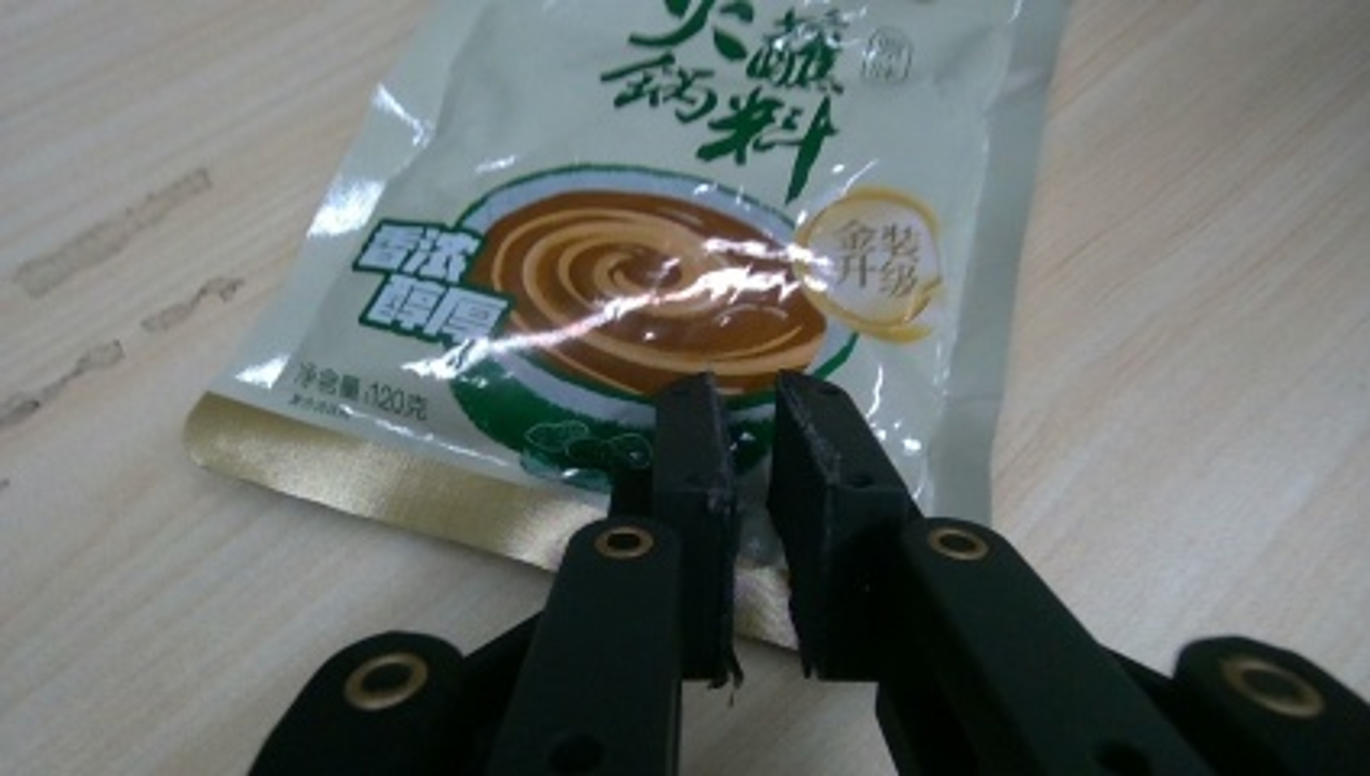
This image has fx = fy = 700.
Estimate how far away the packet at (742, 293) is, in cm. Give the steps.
Real span ≈ 13.4 cm
Edges: (312, 227), (1005, 334)
Span in the image = sqrt((1005 - 312)^2 + (334 - 227)^2) = 701 px
Depth = focal length * real span / span in the image = 700 * 13.4 / 701 = 13.4 cm
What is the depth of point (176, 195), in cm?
14.0
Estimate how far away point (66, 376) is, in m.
0.13
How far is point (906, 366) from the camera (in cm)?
11.6
